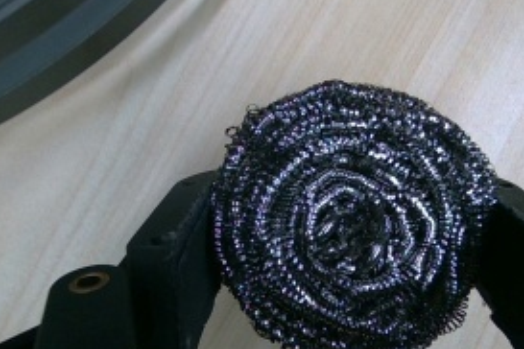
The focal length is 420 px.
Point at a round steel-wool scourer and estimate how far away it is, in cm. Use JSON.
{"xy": [357, 181], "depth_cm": 8.0}
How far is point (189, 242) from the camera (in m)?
0.075
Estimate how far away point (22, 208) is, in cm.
13.5
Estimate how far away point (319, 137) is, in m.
0.080
